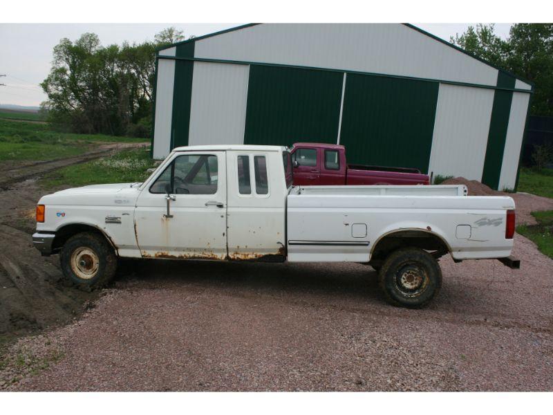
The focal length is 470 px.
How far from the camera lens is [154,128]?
18.0m

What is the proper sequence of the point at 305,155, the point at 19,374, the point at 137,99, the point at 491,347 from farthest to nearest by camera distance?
the point at 137,99, the point at 305,155, the point at 491,347, the point at 19,374

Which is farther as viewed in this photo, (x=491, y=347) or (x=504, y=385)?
(x=491, y=347)

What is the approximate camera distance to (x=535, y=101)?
39219 millimetres

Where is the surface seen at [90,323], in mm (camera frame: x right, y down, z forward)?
(-2154, 1344, 5418)

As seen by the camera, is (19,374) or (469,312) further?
(469,312)

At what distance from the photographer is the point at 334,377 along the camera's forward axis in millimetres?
4332

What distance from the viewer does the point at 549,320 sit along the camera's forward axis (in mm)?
6051

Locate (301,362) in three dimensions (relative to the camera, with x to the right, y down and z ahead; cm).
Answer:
(25, 153, 459)

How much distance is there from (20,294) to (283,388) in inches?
162

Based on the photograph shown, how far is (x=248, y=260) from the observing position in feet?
20.7

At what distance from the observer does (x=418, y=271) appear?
611cm

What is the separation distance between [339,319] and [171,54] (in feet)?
48.2

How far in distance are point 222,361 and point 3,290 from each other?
3.69 m

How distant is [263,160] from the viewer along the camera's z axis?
6371 millimetres

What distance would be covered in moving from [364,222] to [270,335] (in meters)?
1.88

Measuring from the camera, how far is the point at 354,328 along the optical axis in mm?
5480

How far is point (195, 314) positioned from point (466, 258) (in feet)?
11.5

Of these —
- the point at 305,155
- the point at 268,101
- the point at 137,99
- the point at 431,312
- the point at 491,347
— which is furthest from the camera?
the point at 137,99

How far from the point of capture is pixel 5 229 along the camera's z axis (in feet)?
31.3

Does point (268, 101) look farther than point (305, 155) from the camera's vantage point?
Yes

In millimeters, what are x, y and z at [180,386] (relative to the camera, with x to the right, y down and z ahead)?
(-846, 1574, 4098)

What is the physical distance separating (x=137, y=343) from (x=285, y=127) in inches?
558
